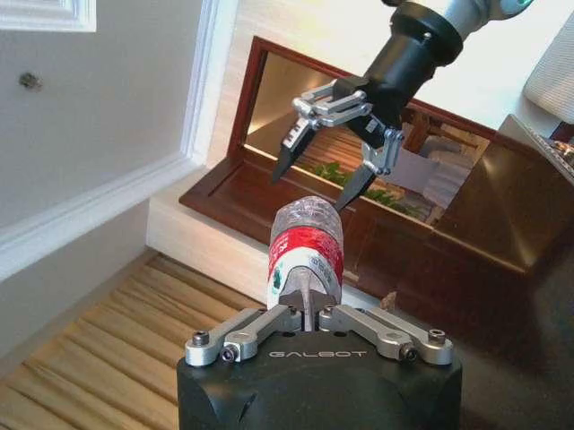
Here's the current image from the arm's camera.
What's the camera depth reading for point (117, 234) (feet)? Return JSON. Answer: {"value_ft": 7.5}
What's the depth of point (61, 262) in this frame (feet)? Return JSON. Answer: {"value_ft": 6.3}
Point (61, 262) and point (196, 167): distance (feet)? Return JSON. Answer: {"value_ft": 4.5}
Measured from the camera, is point (265, 189) farther than point (196, 167)? Return JSON. Answer: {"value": false}
I'd like the distance from the camera to point (309, 28). (in feet) Return JSON. Answer: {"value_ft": 7.8}
Can you estimate how far point (534, 39) is from point (265, 189) (feet)? Return JSON. Answer: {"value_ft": 5.8}
What depth does the camera see point (129, 174) at (feet)? Return JSON. Answer: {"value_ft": 8.3}
If you stretched a string from point (309, 28) straight to point (129, 174), how long would it be (feet)? Return JSON. Answer: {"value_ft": 5.3}
